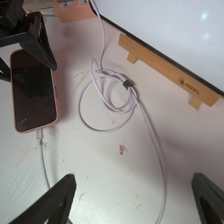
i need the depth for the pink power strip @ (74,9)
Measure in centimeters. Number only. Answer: 33.4
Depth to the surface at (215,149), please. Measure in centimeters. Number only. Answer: 18.5
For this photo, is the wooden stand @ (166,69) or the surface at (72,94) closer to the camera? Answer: wooden stand @ (166,69)
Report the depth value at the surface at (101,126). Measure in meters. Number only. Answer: 0.240
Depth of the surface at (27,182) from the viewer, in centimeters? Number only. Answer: 23.4
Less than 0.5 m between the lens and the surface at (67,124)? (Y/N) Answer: Y
